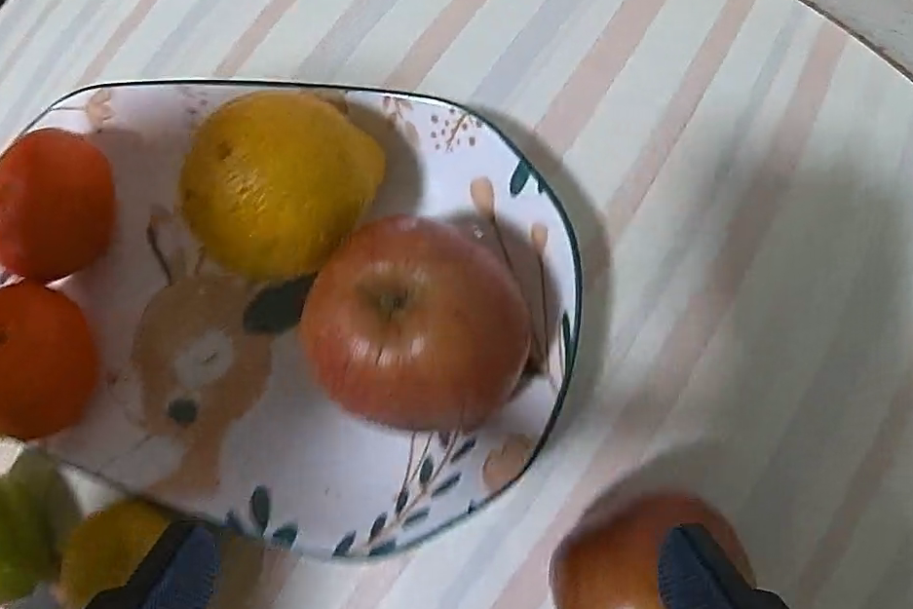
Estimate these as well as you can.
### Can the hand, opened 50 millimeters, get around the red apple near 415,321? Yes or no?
No.

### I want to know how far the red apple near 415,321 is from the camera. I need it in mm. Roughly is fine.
145 millimeters.

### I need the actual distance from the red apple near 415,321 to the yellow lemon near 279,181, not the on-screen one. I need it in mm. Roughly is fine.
59 millimeters.

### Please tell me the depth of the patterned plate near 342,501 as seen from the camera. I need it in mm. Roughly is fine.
197 millimeters.

